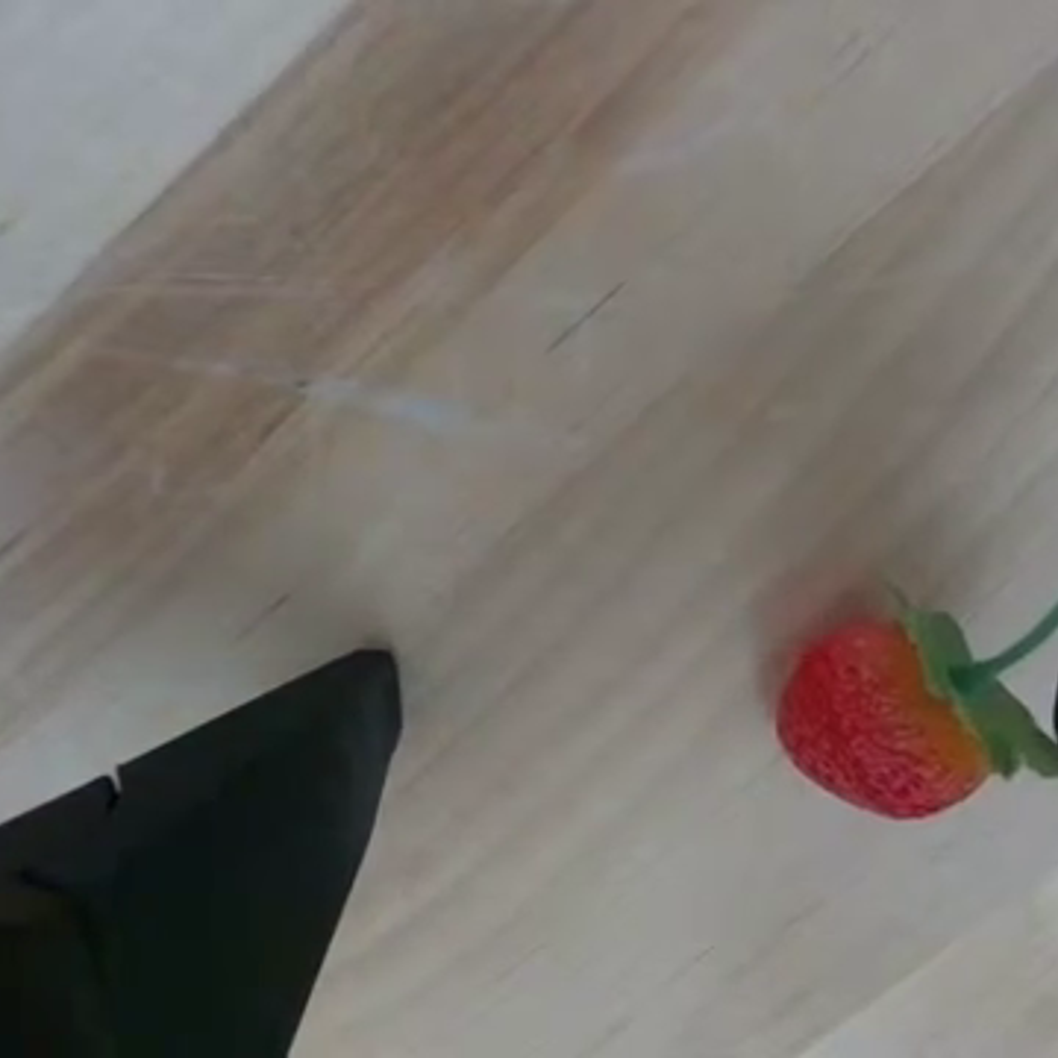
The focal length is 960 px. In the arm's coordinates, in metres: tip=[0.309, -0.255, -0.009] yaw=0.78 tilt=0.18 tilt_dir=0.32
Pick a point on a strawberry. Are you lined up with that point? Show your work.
Strawberry: at (883, 721)
Spot straight below the gripper: (721, 683)
Offset right in the image: about 0.015 m
Offset up in the image: about 0.001 m
Image right, in the arm's axes = (cos(yaw), sin(yaw)) = (cos(0.78), sin(0.78)) = (0.711, 0.703)
Image up, in the arm's axes = (-sin(yaw), cos(yaw)) = (-0.703, 0.711)
Move = offset right * image right + offset up * image up = 0.015 * (0.711, 0.703) + 0.001 * (-0.703, 0.711) = (0.010, 0.011) m
Target = tip + move = (0.309, -0.255) + (0.010, 0.011) = (0.319, -0.244) m
Distance to move = sqrt(0.010^2 + 0.011^2) = 0.015 m
Lined up (within 0.02 m)? 0.015 < 0.02, so yes
